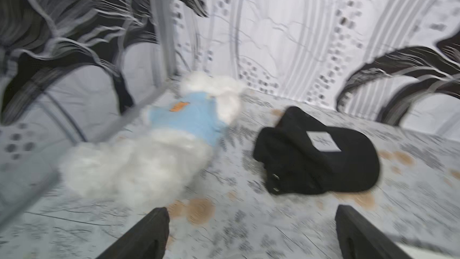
Measured across, the black cap comes to 14.2 cm.
